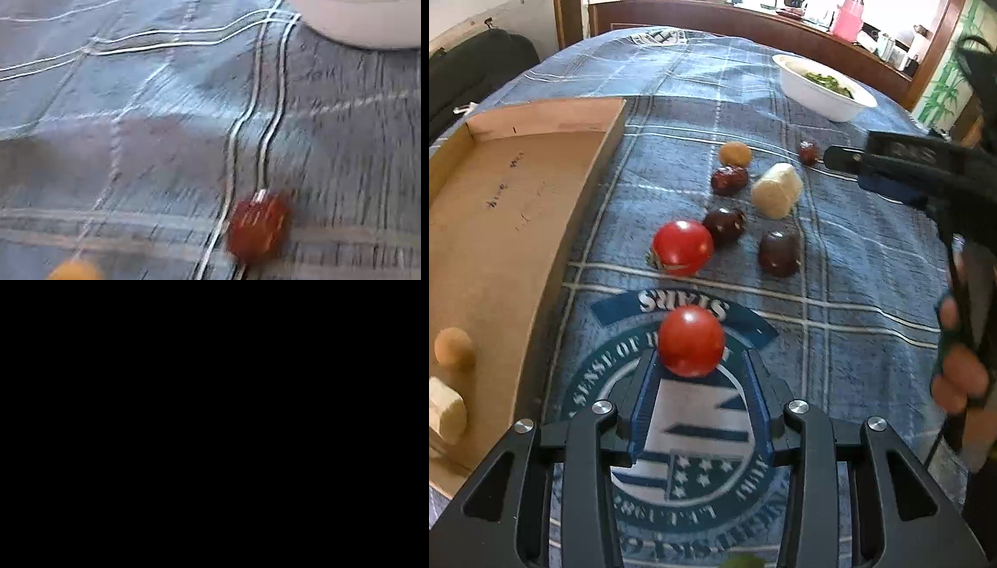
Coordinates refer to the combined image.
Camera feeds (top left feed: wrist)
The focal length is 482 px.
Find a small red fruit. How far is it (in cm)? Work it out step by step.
Position in the image: (259, 227)
Endpoints: (251, 264), (265, 190)
Size in the image = sqrt((265 - 251)^2 + (264 - 190)^2) = 75 px
True size ≈ 2.9 cm
Distance = focal length * true size / size in the image = 482 * 2.9 / 75 = 18.6 cm
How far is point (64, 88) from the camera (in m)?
0.308
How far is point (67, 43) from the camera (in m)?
0.359
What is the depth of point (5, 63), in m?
0.388
